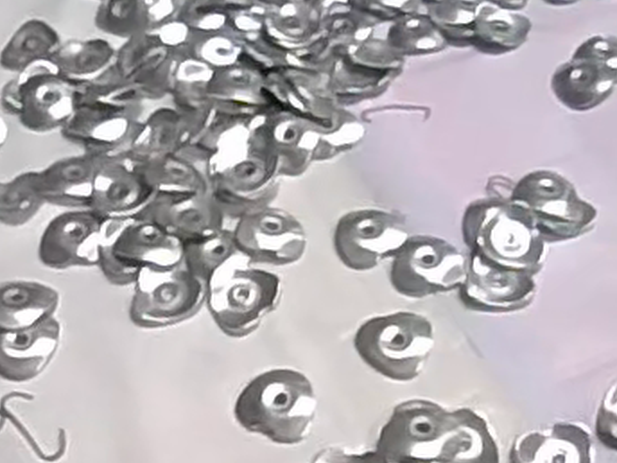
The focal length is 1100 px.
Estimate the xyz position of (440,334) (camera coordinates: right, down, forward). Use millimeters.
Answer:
(65, 51, 541)

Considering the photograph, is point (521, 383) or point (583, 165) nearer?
point (521, 383)

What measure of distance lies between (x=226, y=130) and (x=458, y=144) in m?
0.13

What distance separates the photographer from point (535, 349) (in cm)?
53.5

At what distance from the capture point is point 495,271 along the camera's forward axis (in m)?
0.56

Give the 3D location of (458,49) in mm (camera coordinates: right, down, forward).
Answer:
(91, -111, 669)

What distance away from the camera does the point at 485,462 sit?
1.626 feet

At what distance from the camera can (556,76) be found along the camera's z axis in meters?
0.65

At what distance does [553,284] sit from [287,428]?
0.15 metres

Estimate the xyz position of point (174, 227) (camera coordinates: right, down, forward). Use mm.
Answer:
(-70, -2, 579)

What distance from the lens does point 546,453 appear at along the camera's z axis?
495 millimetres

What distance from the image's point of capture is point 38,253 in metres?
0.57

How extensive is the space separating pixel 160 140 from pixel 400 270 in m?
0.16

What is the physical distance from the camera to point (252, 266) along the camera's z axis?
1.856 ft

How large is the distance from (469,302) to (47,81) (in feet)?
0.92

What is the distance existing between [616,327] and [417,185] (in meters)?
0.13

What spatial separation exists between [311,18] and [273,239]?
0.17m

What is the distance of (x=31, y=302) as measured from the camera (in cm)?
55.2

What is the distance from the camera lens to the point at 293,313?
0.55 m
